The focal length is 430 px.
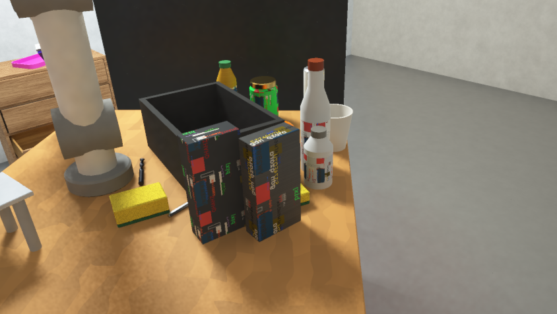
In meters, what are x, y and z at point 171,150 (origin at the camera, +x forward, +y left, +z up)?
(0.843, 0.211, 0.013)

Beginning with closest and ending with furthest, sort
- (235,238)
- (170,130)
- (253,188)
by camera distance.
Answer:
(253,188)
(235,238)
(170,130)

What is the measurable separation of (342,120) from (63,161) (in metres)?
0.636

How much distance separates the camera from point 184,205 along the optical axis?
2.575ft

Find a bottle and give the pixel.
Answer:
[318,159]

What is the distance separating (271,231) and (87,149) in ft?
1.270

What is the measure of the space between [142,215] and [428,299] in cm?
125.9

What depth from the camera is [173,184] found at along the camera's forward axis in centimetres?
86.6

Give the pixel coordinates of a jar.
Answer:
(264, 92)

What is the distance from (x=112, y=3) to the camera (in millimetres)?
1314

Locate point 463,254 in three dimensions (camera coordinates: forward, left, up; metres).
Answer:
(1.828, -0.794, -0.416)

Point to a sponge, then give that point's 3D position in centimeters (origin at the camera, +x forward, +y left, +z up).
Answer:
(139, 204), at (74.3, 24.3, -8.3)

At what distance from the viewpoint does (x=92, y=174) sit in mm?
836

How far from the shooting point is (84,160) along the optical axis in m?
0.821

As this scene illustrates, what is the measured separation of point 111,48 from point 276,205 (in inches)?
38.60

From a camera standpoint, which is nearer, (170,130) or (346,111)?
(170,130)

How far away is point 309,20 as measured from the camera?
1283 millimetres

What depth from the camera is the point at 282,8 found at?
1274 millimetres

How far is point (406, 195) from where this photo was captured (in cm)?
223.4

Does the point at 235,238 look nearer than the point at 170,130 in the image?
Yes
